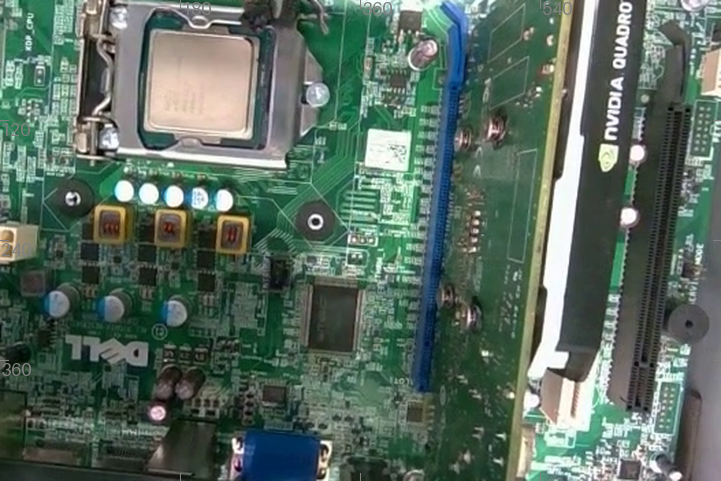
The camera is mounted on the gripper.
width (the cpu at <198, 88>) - 31 mm
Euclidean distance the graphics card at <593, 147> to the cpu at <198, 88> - 108 mm
